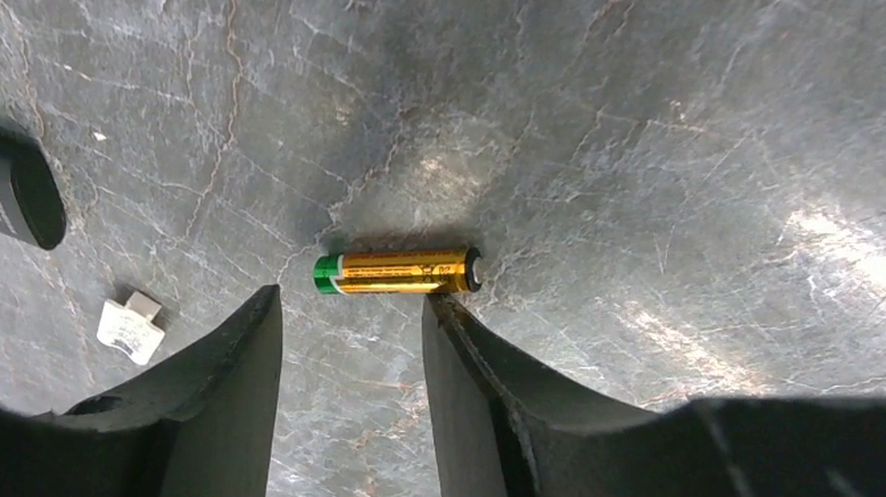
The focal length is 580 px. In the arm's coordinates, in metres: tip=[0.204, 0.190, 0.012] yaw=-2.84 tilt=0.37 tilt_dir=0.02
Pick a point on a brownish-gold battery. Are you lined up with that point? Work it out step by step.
Brownish-gold battery: pixel (422, 271)
Going straight down, the gripper lands at: (353, 296)
Gap right in the picture ~ 0.017 m
Gap up in the picture ~ 0.016 m
Picture right, in the arm's axes = (cos(yaw), sin(yaw)) = (cos(-2.84), sin(-2.84)) = (-0.955, -0.297)
Picture up, in the arm's axes = (-sin(yaw), cos(yaw)) = (0.297, -0.955)
Move = gap right * picture right + gap up * picture up = 0.017 * (-0.955, -0.297) + 0.016 * (0.297, -0.955) = (-0.011, -0.020) m
Goal = tip + move = (0.204, 0.190) + (-0.011, -0.020) = (0.193, 0.170) m
Length of the move = sqrt((-0.011)**2 + (-0.020)**2) = 0.023 m
Lined up (within 0.02 m)? 0.023 >= 0.02, so no
